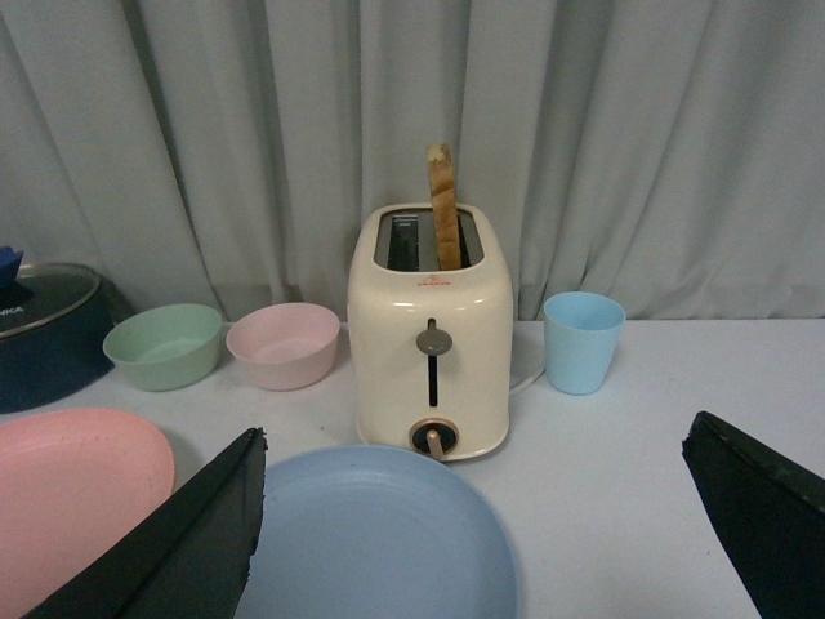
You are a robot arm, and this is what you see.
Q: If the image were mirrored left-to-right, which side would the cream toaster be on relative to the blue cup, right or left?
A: Right.
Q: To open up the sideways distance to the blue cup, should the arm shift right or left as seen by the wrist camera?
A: Left.
